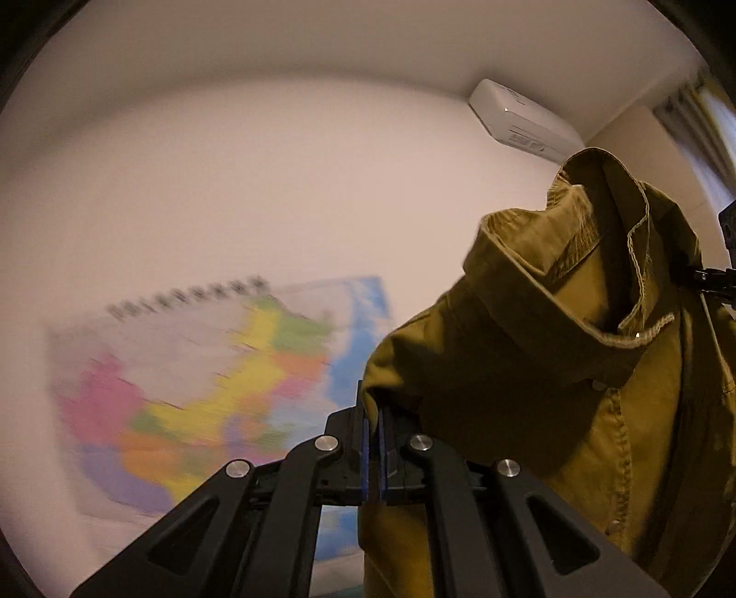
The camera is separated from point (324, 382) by 476 mm.
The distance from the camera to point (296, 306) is 481 mm.
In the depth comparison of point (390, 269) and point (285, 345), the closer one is point (285, 345).
